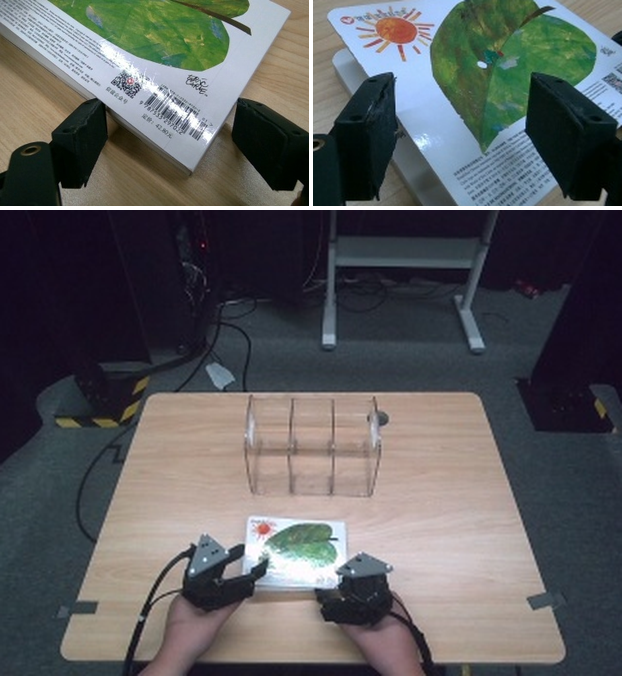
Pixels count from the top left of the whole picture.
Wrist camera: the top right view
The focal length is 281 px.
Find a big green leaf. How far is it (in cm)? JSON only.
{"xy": [510, 56], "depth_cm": 16.5}
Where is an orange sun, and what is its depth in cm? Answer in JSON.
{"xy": [395, 28], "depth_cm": 16.1}
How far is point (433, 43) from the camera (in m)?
0.16
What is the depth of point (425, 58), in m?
0.14
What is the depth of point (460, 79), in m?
0.14
